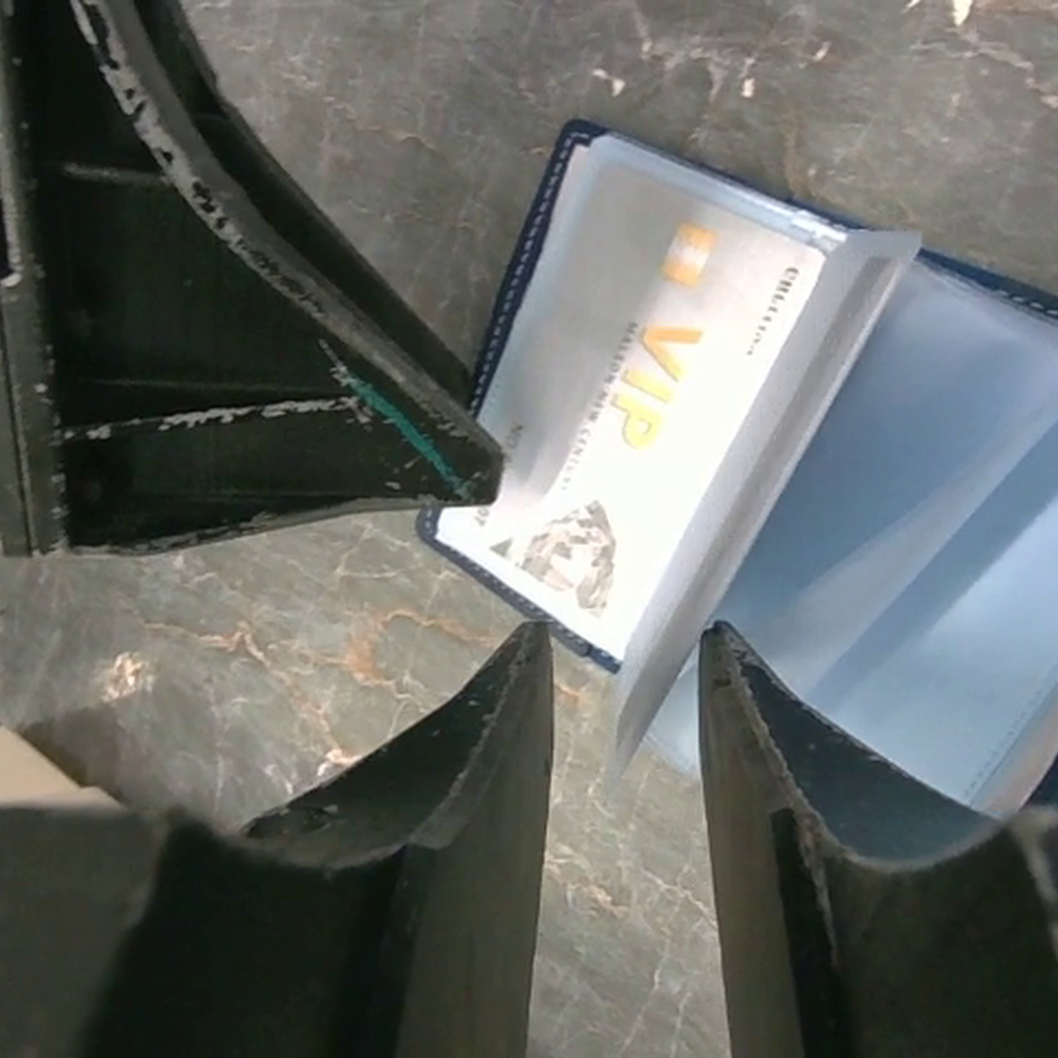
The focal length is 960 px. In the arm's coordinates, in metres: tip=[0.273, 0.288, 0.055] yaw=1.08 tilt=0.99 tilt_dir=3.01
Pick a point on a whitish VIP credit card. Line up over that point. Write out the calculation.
Whitish VIP credit card: pixel (668, 285)
Spot straight below the gripper: (745, 617)
Gap right in the picture ≈ -0.010 m
Gap up in the picture ≈ 0.066 m
Picture right, in the arm's axes = (cos(yaw), sin(yaw)) = (cos(1.08), sin(1.08)) = (0.471, 0.882)
Picture up, in the arm's axes = (-sin(yaw), cos(yaw)) = (-0.882, 0.471)
Move = gap right · picture right + gap up · picture up = -0.010 · (0.471, 0.882) + 0.066 · (-0.882, 0.471) = (-0.063, 0.022) m
New position = tip + move = (0.273, 0.288) + (-0.063, 0.022) = (0.210, 0.310) m
Length of the move = √((-0.063)² + 0.022²) = 0.067 m
Lined up already (within 0.02 m)? 0.067 ≥ 0.02, so no
